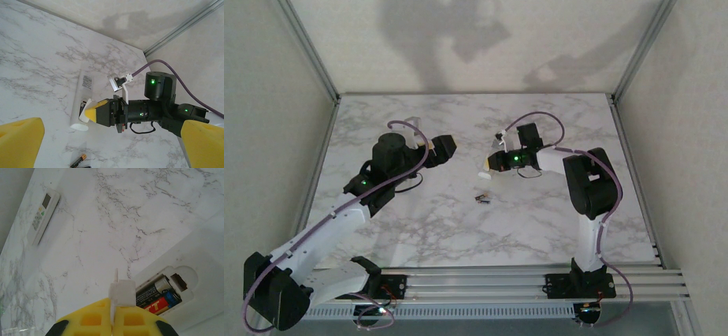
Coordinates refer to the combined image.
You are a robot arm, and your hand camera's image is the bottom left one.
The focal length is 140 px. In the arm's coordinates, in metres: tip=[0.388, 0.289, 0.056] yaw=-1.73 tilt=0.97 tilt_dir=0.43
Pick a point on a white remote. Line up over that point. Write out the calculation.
White remote: at (210, 263)
Spot straight below the gripper: (141, 305)
Offset right in the picture ≈ 0.058 m
Offset up in the picture ≈ 0.025 m
Picture right, in the arm's axes = (cos(yaw), sin(yaw)) = (cos(-1.73), sin(-1.73)) = (-0.159, -0.987)
Picture up, in the arm's axes = (-sin(yaw), cos(yaw)) = (0.987, -0.159)
Move = offset right * picture right + offset up * picture up = 0.058 * (-0.159, -0.987) + 0.025 * (0.987, -0.159) = (0.015, -0.061) m
New position = tip + move = (0.388, 0.289) + (0.015, -0.061) = (0.403, 0.228) m
Length of the move = sqrt(0.015^2 + (-0.061)^2) = 0.063 m
Lined up before moving (within 0.02 m)? 0.063 >= 0.02, so no
